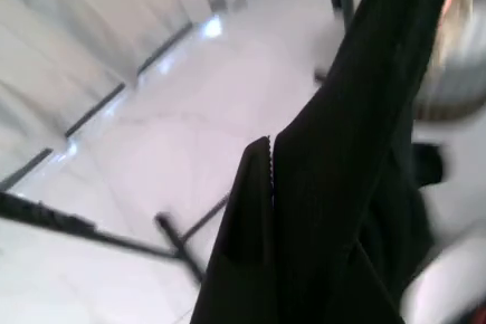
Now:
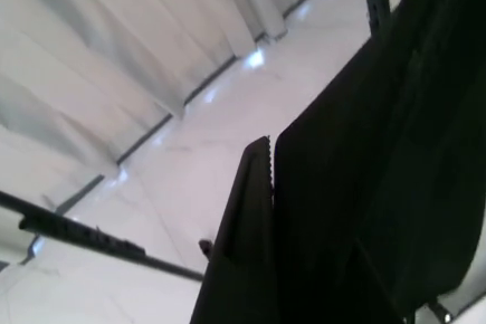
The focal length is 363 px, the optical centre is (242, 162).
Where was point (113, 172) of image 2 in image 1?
[61, 146]
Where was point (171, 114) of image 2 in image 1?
[124, 84]
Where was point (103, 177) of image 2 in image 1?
[50, 150]
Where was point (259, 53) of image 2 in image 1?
[217, 20]
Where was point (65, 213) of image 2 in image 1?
[8, 189]
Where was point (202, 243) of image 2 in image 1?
[159, 217]
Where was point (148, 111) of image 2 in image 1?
[98, 80]
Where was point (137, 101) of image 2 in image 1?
[87, 69]
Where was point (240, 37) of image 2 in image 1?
[197, 3]
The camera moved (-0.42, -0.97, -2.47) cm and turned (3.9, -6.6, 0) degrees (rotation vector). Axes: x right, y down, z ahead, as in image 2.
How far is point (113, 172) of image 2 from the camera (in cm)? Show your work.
Same point in image 1: (61, 146)
Lens distortion: small
Without the rotation = (61, 146) rotated by (-3.9, 6.6, 0) degrees = (111, 171)
Parallax in x = 111 - 113 = -2 px, too small to triangulate
Depth by eye ~ 156.9 cm
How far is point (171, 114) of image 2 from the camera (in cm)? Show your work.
Same point in image 1: (124, 84)
Lens distortion: small
Without the rotation = (124, 84) rotated by (-3.9, 6.6, 0) degrees = (170, 111)
Parallax in y = 111 - 114 = -3 px, too small to triangulate
Depth by eye ~ 153.7 cm
